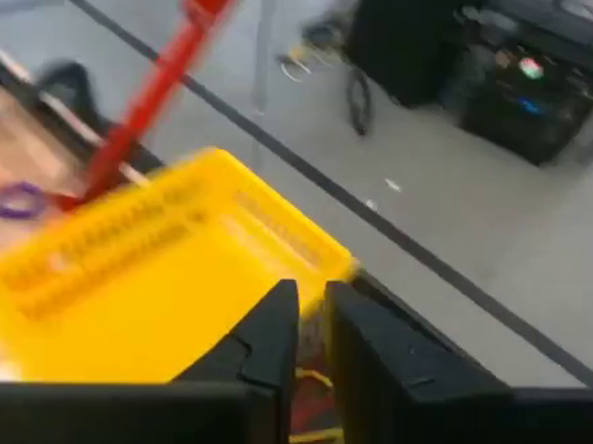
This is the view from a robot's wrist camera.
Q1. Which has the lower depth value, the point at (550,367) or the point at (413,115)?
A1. The point at (550,367) is closer to the camera.

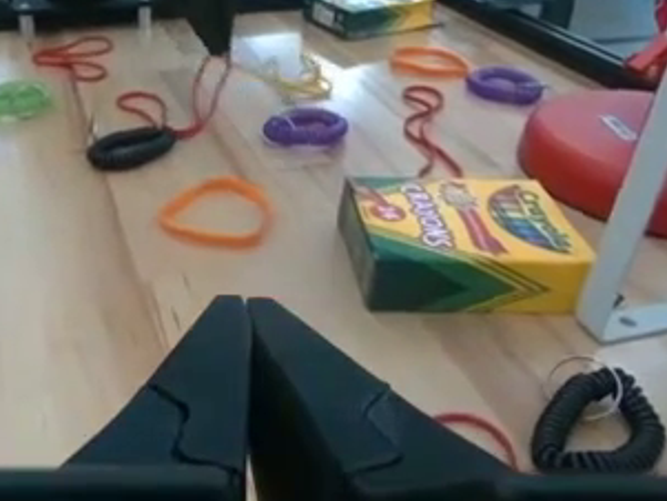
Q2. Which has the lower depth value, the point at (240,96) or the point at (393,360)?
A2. The point at (393,360) is closer to the camera.

